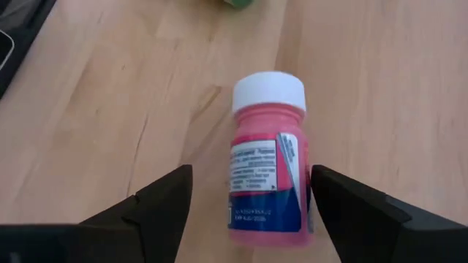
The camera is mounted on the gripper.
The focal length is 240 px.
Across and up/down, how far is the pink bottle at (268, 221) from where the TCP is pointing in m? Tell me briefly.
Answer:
0.003 metres to the right and 0.008 metres down, then it's aligned.
